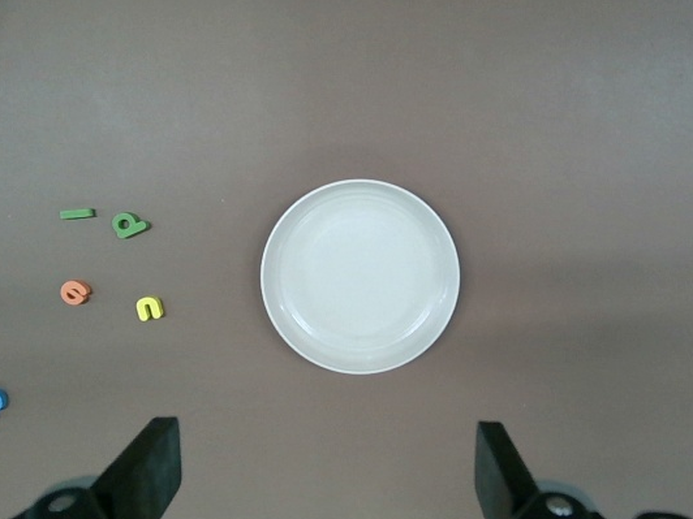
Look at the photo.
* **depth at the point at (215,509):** 58.1 centimetres
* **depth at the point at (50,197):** 52.6 centimetres
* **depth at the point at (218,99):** 50.3 centimetres
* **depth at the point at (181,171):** 51.7 centimetres
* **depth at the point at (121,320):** 54.6 centimetres
